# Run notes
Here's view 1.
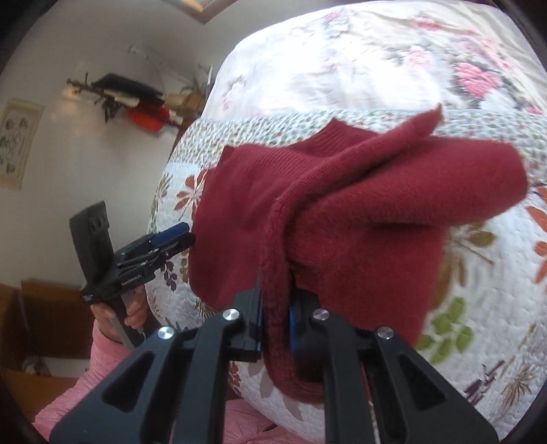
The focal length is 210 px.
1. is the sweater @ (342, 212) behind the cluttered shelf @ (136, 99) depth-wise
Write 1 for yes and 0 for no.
0
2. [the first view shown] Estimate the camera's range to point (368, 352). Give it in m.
0.062 m
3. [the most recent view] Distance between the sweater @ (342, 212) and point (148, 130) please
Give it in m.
2.547 m
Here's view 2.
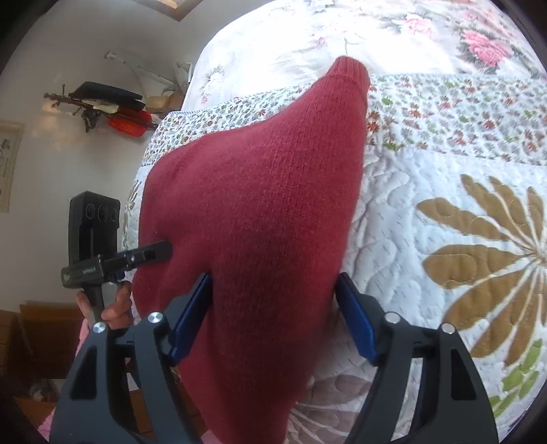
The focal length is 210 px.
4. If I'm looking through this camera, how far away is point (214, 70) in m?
0.837 m
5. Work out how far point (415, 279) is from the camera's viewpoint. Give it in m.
0.098 m
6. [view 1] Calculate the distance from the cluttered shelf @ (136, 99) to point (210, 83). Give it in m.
0.816 m
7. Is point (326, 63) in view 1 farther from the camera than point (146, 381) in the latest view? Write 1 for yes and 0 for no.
1
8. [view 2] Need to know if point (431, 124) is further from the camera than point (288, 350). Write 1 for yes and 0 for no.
1
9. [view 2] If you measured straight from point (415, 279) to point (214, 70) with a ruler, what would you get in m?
1.178 m
